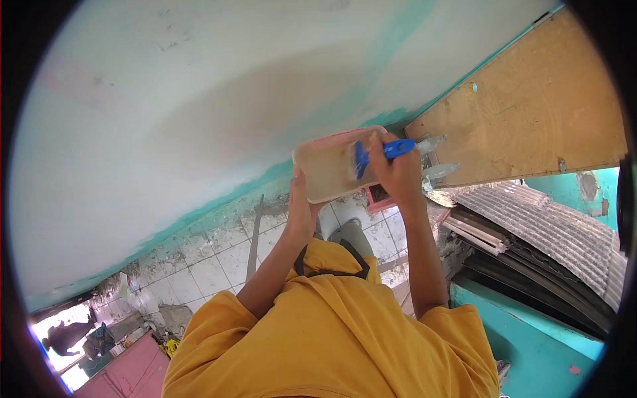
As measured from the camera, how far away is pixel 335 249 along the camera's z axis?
20.80 inches

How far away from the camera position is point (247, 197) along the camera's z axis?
4.275 feet

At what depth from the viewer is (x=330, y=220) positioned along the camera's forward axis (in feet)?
4.429

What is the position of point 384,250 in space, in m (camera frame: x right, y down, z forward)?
(0.437, 0.315, 1.363)

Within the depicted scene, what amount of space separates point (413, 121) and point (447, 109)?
15.60 inches

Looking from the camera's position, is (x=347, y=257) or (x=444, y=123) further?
(x=444, y=123)

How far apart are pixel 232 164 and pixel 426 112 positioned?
110.5 centimetres

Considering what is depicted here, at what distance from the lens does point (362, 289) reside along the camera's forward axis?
12.71 inches

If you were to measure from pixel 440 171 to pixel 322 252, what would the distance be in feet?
2.116

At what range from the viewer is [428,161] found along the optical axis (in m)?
0.956

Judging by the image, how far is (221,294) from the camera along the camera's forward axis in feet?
1.068

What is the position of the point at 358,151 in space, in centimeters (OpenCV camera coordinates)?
(6.6, -9.7, 35.7)

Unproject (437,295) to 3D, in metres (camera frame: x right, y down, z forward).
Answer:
(0.225, 0.176, 0.326)

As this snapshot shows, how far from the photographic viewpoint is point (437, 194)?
1.405m

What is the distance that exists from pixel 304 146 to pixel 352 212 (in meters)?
1.066

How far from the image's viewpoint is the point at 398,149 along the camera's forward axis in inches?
10.45

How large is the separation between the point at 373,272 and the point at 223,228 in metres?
1.158

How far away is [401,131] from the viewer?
142.4 centimetres

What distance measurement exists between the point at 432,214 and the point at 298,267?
133.5 cm
